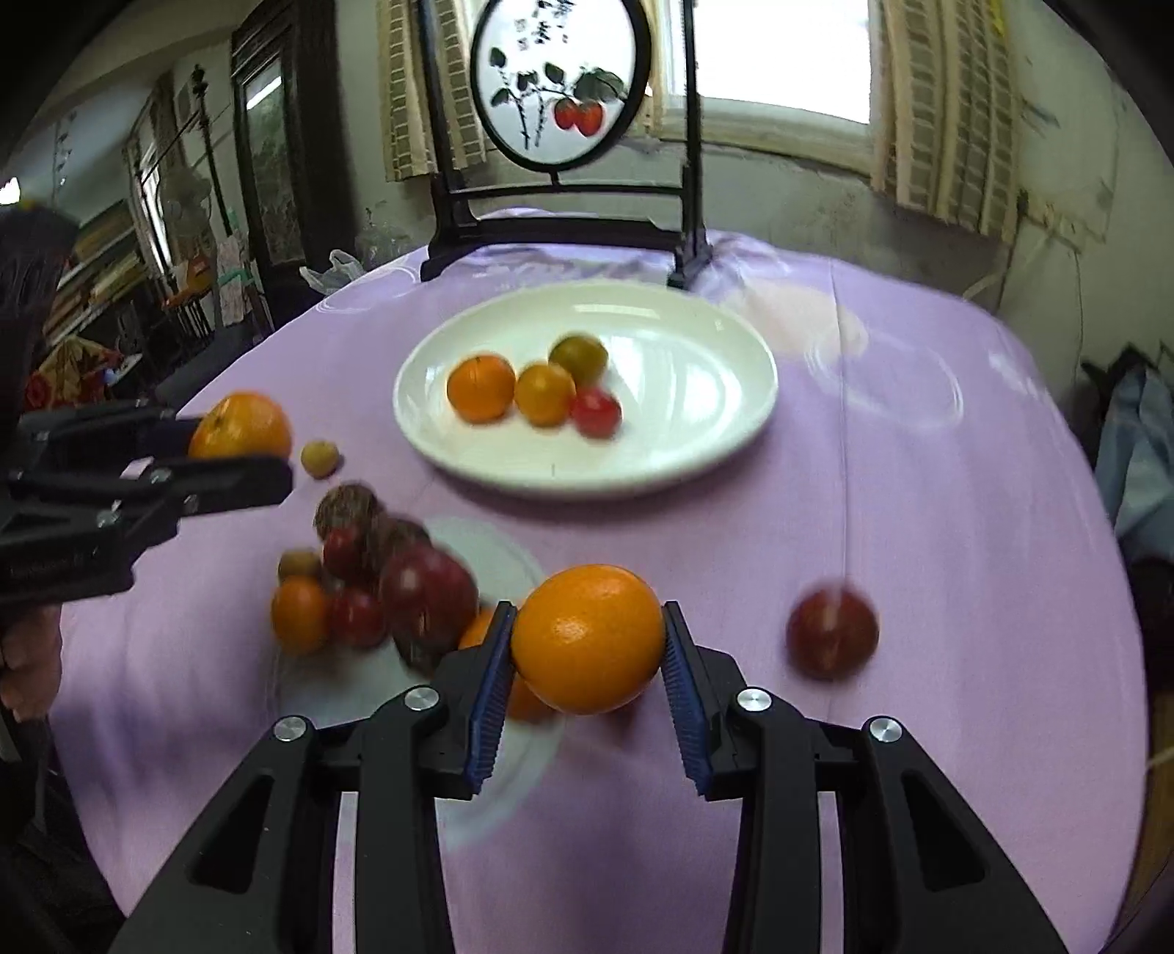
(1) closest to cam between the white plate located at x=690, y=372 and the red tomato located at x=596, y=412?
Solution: the red tomato
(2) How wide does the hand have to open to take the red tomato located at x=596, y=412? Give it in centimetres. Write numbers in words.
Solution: three centimetres
